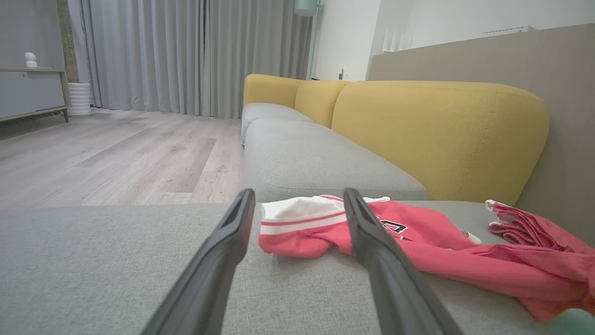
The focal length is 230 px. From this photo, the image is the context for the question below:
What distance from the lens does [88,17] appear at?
2596 mm

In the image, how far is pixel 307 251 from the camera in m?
0.271

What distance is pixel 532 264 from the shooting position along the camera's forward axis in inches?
9.11

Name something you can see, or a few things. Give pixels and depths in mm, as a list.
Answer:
- yellow backrest (441, 130): 746 mm

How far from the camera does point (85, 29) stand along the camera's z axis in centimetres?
263.1

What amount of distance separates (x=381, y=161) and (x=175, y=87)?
328.0 centimetres

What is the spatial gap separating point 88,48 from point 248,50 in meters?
2.007

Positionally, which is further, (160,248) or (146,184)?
(146,184)

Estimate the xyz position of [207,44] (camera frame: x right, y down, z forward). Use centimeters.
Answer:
(-122.7, -181.1, 303.3)

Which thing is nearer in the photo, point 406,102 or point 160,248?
point 160,248

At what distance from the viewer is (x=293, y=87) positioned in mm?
2631

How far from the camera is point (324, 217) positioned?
0.302 metres

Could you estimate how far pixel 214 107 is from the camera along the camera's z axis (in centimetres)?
334.9

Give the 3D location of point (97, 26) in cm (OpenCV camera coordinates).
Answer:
(-248.6, -188.6, 265.5)

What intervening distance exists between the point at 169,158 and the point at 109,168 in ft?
1.151

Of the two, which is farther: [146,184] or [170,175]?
[170,175]

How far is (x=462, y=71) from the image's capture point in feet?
3.352

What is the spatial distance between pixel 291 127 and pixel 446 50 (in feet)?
2.839
